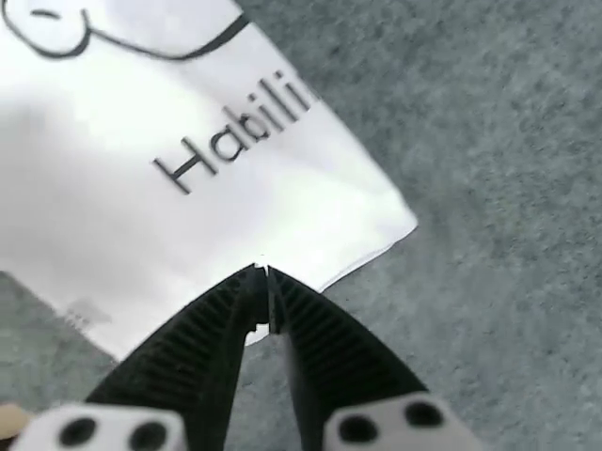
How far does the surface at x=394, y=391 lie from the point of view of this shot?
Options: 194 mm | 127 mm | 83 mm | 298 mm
83 mm
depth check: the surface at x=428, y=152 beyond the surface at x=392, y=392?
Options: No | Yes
Yes
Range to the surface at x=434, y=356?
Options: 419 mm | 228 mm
228 mm
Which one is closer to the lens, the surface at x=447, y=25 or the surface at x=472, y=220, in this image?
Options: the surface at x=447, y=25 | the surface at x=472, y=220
the surface at x=447, y=25
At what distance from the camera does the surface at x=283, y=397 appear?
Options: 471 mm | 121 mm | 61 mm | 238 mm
238 mm
